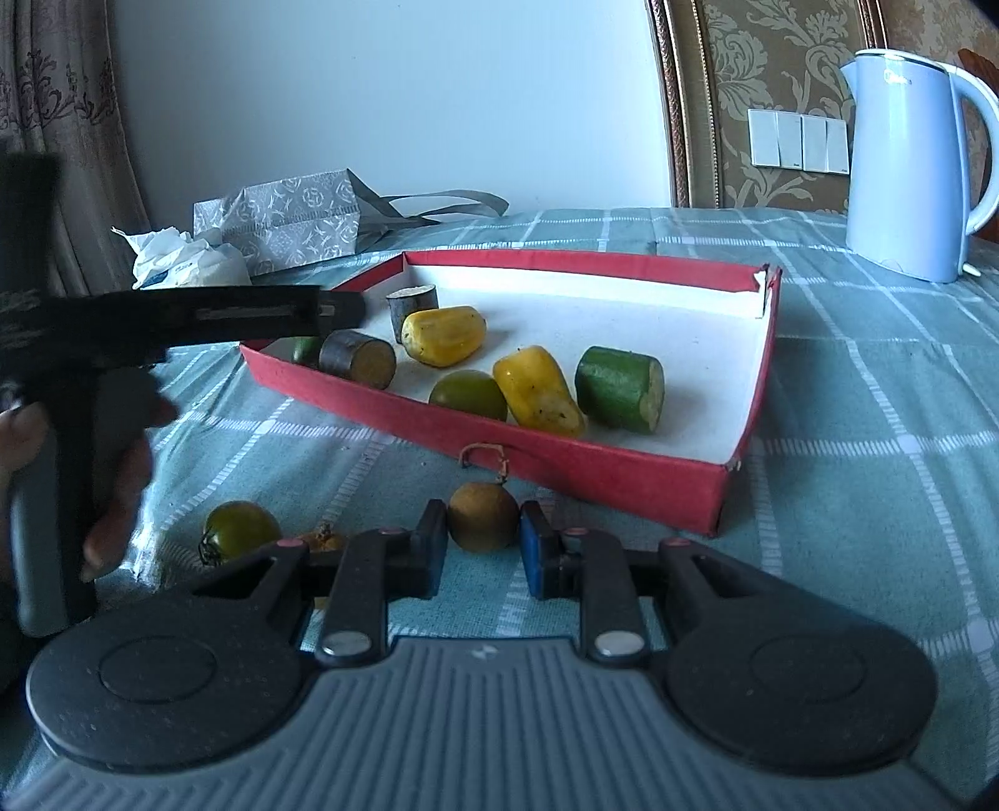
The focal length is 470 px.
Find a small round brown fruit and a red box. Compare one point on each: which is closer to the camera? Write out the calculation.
Small round brown fruit: pixel (484, 513), depth ≈ 13.0 cm
Red box: pixel (698, 316), depth ≈ 27.8 cm
Compare the depths: 13.0 < 27.8
Answer: small round brown fruit
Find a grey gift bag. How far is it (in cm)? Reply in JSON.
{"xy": [313, 218], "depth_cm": 56.3}
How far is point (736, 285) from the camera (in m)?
0.264
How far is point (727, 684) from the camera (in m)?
0.044
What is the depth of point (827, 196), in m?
0.530
